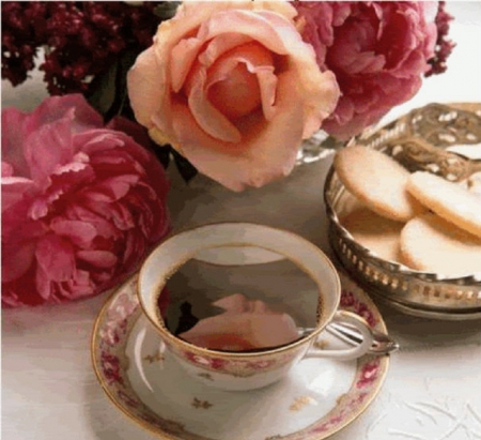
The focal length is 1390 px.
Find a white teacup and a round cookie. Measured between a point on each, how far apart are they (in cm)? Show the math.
White teacup: pixel (241, 251), depth ≈ 70.2 cm
Round cookie: pixel (376, 182), depth ≈ 73.3 cm
Gap across the image ≈ 8.0 cm
Depth gap = 73.3 − 70.2 = 3.1 cm
Total distance = √(gap across the image² + depth gap²) = √(8.0² + 3.1²) = 8.6 cm
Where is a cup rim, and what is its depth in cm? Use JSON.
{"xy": [238, 354], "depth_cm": 63.0}
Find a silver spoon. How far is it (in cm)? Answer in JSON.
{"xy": [357, 338], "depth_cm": 68.3}
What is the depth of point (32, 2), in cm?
74.8
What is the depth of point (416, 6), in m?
0.713
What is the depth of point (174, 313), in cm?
66.8
